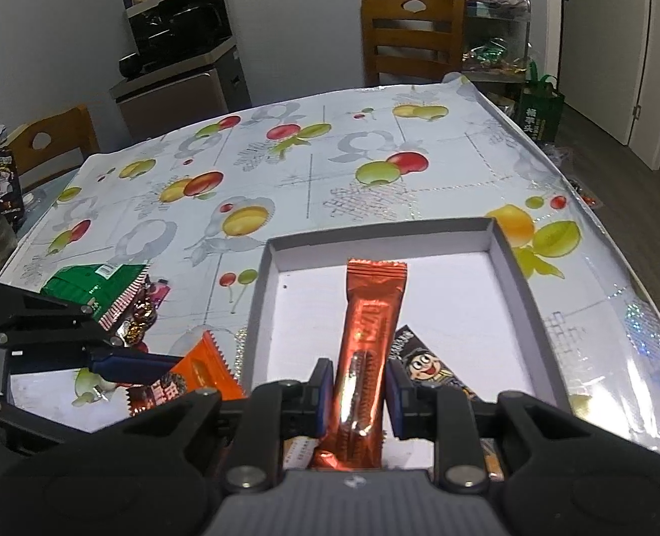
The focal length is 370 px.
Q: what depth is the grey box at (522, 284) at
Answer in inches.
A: Its depth is about 9.5 inches.
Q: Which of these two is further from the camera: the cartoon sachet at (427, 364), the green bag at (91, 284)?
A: The more distant is the green bag.
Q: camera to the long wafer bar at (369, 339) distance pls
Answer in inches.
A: The long wafer bar at (369, 339) sits about 6.1 inches away.
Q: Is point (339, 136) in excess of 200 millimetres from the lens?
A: Yes
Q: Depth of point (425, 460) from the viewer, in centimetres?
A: Roughly 20.1 centimetres.
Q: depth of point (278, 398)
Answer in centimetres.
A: I'd estimate 8.9 centimetres.
